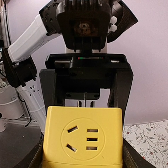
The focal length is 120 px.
What's the distance between the point at <115, 140> and the point at <56, 117> (m)? No need to be exact. -> 0.05 m
which is deeper the point at <43, 130> or the point at <115, 140> -> The point at <43, 130>
Depth of the point at <8, 144> from the viewer (m)? No need to be exact. -> 0.48 m
I need the actual distance from the point at <91, 94> to the point at <8, 144>, not the on-screen one. (Unit: m) No need to be exact. -> 0.60 m
The point at <91, 148> is how far from the camera (m)? No need to be exact. -> 0.08 m
